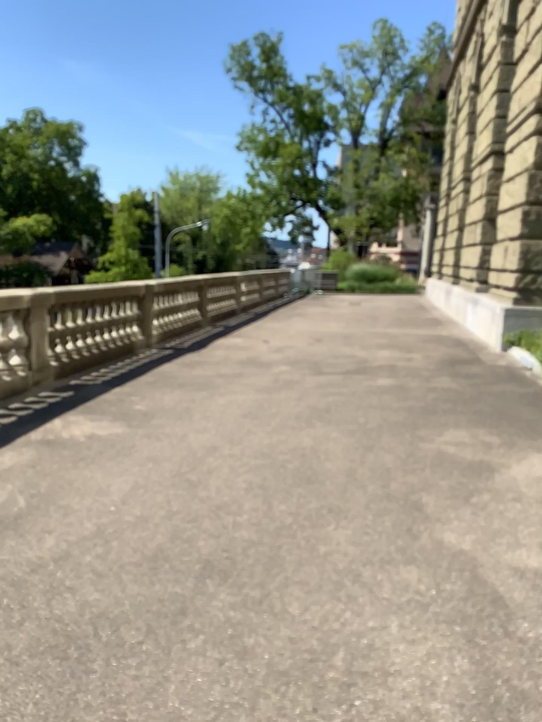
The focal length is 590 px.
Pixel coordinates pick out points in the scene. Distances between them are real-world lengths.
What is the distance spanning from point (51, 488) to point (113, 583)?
1.27 meters

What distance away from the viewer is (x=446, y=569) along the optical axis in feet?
9.13

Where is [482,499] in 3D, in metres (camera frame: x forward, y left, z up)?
(3.53, -1.28, -0.88)

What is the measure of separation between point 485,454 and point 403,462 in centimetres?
63

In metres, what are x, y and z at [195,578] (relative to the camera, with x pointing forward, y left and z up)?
(2.69, 0.34, -1.03)

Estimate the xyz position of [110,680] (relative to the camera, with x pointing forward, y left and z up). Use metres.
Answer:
(2.07, 0.56, -1.15)

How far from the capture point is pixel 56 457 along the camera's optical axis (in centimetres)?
439

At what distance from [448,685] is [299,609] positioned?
659 mm

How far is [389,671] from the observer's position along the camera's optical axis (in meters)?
2.12

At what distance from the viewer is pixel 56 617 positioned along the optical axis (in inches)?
94.3

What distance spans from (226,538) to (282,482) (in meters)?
0.83

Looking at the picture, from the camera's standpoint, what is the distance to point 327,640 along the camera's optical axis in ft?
7.47

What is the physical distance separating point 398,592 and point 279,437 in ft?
7.52

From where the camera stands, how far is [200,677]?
2088mm

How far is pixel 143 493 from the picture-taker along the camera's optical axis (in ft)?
11.9

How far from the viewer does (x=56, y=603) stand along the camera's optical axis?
2490mm

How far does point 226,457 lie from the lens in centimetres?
434
